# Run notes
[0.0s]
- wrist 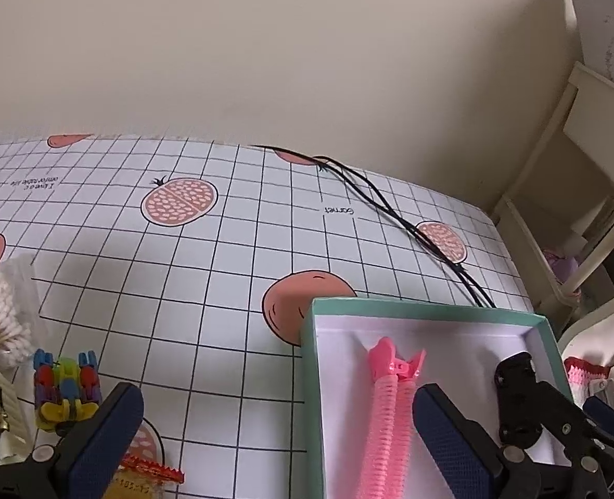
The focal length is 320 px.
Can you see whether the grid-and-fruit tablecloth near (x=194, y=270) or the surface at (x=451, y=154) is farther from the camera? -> The surface at (x=451, y=154) lies farther out.
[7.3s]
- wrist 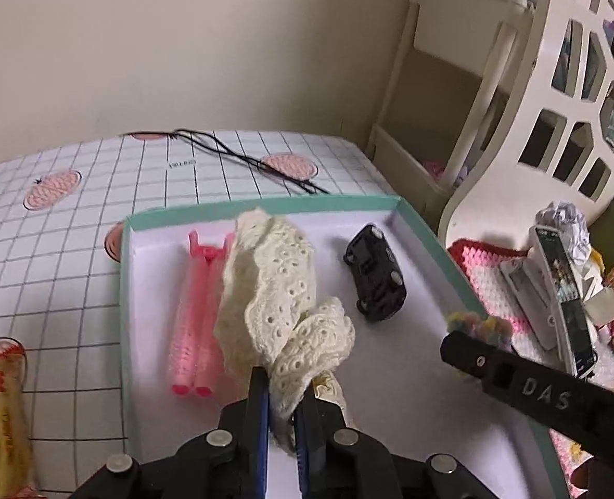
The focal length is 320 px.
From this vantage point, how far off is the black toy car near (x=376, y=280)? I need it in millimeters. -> I'd estimate 207 millimetres.
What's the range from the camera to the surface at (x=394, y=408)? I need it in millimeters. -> I'd say 167 millimetres.
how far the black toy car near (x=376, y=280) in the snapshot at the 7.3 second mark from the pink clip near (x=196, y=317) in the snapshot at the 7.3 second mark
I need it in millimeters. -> Best guess: 115 millimetres.
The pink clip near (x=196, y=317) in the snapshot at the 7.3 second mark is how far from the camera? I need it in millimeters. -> Estimated at 157 millimetres.
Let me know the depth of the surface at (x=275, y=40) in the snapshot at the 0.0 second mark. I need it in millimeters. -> Roughly 323 millimetres.
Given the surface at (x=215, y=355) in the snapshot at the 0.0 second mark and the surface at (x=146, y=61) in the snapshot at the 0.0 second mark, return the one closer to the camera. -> the surface at (x=215, y=355) in the snapshot at the 0.0 second mark
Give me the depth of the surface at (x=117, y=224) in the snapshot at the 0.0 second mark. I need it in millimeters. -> It's 225 millimetres away.
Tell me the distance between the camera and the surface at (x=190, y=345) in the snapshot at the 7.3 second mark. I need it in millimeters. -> About 144 millimetres from the camera.
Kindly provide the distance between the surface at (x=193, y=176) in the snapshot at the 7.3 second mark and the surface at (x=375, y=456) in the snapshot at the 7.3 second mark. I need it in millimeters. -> About 299 millimetres apart.
